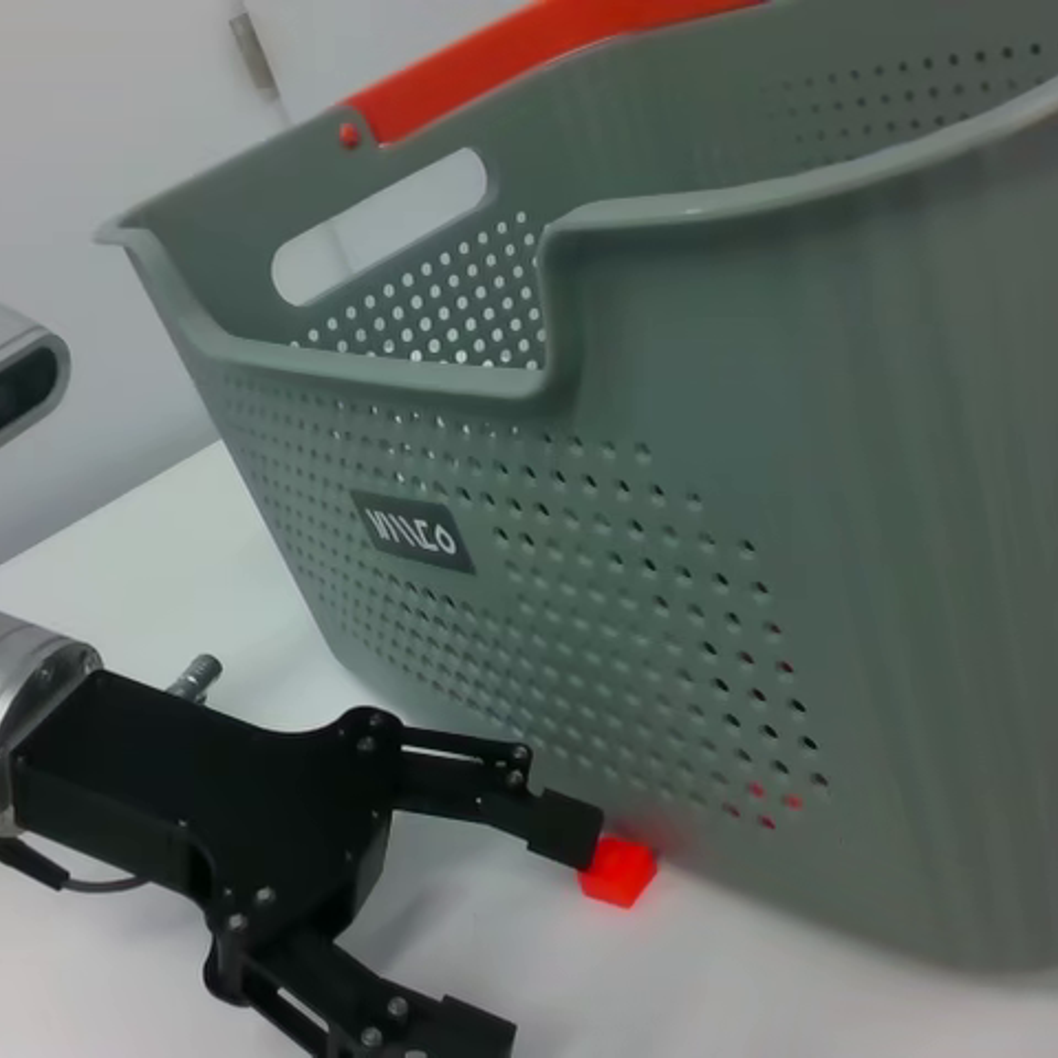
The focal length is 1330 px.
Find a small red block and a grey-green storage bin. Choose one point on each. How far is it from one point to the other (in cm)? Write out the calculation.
Small red block: pixel (622, 869), depth: about 37.6 cm
Grey-green storage bin: pixel (774, 530), depth: about 26.1 cm
Gap across the image: about 9.6 cm
Depth gap = 37.6 - 26.1 = 11.5 cm
Straight-line distance = sqrt(gap across the image^2 + depth gap^2) = sqrt(9.6^2 + 11.5^2) = 15.0 cm
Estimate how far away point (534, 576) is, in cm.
33.6
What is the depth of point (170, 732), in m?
0.347
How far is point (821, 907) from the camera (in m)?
0.328
